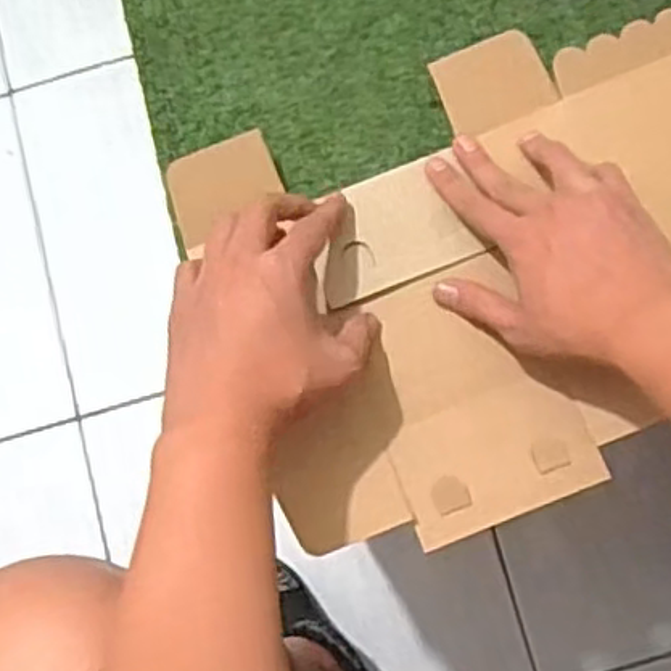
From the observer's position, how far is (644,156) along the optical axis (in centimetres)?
61.2

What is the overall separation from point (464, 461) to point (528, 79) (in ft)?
0.832

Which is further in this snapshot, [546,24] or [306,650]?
[306,650]

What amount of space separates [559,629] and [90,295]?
64.1 centimetres

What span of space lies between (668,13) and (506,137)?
0.136m

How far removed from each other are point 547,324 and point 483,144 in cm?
15.6

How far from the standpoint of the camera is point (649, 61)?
23.98 inches

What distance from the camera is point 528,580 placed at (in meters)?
0.986

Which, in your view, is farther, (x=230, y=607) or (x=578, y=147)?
(x=578, y=147)

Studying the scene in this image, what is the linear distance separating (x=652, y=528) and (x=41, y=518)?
2.188ft

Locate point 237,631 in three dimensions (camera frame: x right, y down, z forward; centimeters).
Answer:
(-4.1, 12.3, 40.4)

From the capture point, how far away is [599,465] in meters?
0.564

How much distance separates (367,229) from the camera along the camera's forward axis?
0.614m

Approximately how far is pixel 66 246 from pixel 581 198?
0.750 m

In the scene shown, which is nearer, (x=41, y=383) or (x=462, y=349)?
(x=462, y=349)

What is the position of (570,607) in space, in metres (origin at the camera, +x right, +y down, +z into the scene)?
(0.242, 0.279, 0.973)

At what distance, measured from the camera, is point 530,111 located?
2.016 feet

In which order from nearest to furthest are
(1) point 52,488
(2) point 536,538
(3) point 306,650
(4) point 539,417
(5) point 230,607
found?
(5) point 230,607, (4) point 539,417, (3) point 306,650, (2) point 536,538, (1) point 52,488

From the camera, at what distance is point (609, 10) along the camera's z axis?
62.3cm

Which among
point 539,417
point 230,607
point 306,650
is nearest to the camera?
point 230,607

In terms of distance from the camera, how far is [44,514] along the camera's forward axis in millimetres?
1091

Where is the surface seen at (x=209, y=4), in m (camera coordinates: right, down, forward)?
(-0.088, -0.234, 0.657)

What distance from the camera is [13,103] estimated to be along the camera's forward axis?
3.730ft
